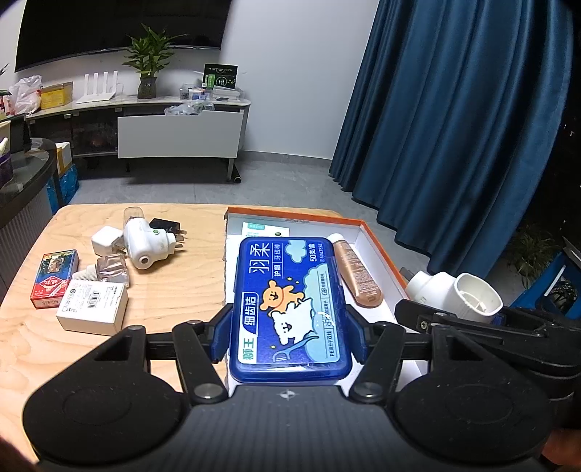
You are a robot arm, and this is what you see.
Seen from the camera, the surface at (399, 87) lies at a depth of one hundred twenty-one centimetres.
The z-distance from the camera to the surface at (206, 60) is one hundred twenty-eight centimetres.
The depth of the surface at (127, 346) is eight centimetres.
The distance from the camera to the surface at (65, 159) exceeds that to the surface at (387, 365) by eighty-eight centimetres.
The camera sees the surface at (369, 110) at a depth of one hundred forty-three centimetres.
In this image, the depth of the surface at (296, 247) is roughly sixteen centimetres.
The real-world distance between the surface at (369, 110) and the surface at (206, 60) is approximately one hundred four centimetres.
